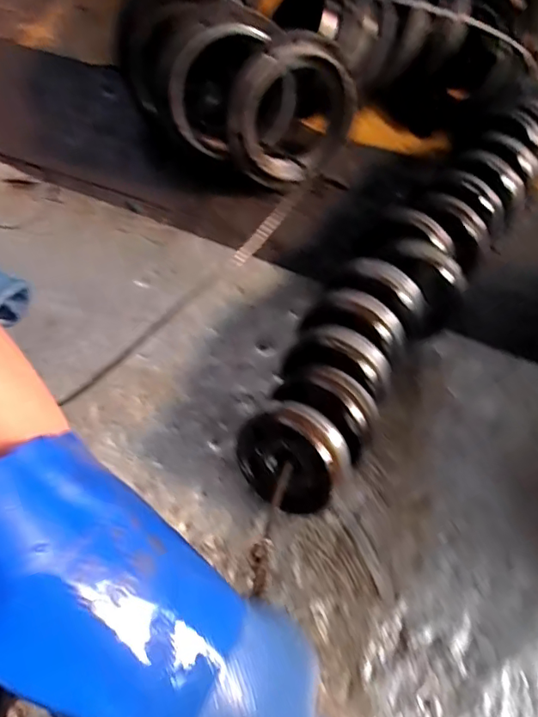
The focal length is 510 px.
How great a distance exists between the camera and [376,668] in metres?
0.521

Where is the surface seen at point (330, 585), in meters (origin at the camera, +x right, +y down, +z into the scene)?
(0.067, 0.246, 0.549)

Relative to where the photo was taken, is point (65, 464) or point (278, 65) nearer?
point (65, 464)

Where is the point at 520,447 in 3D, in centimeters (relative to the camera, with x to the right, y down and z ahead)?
(30.2, 10.7, 60.8)

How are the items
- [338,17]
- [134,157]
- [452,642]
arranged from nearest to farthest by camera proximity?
1. [452,642]
2. [338,17]
3. [134,157]

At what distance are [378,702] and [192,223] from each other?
608 millimetres

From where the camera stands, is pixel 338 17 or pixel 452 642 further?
pixel 338 17

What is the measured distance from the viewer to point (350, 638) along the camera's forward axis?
0.529 m

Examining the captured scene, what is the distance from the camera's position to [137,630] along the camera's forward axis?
0.171 metres

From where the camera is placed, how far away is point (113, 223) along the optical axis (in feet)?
2.284

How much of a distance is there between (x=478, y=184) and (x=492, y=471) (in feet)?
1.173

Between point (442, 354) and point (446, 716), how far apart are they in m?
0.386

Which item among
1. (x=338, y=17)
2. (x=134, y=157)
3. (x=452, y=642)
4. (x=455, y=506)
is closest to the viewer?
(x=452, y=642)

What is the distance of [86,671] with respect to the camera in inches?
6.47

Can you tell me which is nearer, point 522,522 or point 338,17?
point 522,522

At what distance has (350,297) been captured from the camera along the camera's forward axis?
551mm

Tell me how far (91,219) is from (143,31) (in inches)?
9.90

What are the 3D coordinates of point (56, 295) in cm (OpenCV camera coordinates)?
(-28.7, -8.5, 68.2)

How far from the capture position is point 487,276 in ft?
2.267

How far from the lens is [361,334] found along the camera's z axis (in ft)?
1.843

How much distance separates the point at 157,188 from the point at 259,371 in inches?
13.07

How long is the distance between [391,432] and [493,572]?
18.6cm

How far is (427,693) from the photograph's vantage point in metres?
0.515
